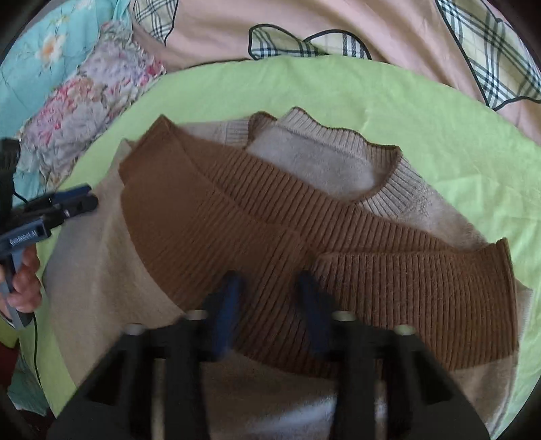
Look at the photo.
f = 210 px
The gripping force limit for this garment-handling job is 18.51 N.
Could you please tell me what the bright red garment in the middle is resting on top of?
The garment in the middle is brown, not red; it rests on a greyish-beige garment.
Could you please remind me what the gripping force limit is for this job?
18.51 N
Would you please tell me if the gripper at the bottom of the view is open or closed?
It appears to be open.
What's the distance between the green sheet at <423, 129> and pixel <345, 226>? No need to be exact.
14 centimeters
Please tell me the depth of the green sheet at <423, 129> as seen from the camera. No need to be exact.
15 centimeters
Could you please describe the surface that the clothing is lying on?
The clothing is lying on a light green cloth with patterned fabric around it.
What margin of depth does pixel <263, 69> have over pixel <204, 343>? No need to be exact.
18 centimeters
